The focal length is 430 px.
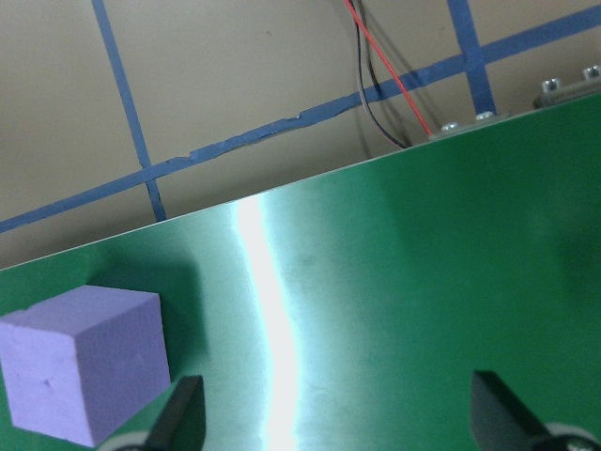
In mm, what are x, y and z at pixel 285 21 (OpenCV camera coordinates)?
(-12, -128, 272)

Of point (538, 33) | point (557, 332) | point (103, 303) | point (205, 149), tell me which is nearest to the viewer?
point (557, 332)

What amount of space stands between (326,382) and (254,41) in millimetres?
213

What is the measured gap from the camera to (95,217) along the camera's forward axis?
0.357 m

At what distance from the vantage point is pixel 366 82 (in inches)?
10.21

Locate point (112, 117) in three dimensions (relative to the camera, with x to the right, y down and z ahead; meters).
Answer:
(-0.148, -0.083, 0.335)

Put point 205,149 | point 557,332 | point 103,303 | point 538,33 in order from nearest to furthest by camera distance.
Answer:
point 557,332 < point 538,33 < point 103,303 < point 205,149

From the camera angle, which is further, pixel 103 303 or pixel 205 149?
pixel 205 149

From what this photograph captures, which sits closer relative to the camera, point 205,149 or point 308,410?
point 308,410

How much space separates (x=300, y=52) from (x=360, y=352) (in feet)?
0.601

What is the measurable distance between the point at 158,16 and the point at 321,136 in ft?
0.489

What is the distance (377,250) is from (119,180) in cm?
23.1

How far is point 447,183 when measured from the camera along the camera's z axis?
187 mm

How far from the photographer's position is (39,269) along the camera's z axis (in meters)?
0.294

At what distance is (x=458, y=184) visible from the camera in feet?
0.609

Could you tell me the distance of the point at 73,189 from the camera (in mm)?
361

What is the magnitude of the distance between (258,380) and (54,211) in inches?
9.92

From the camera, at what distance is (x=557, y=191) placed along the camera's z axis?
0.172 metres

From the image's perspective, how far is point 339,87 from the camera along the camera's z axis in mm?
266

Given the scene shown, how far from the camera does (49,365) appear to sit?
21.5cm

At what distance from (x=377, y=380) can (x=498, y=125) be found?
0.129m

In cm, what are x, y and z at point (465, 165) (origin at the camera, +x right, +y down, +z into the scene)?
(6.8, -2.5, 18.3)

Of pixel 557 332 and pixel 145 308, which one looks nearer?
pixel 557 332
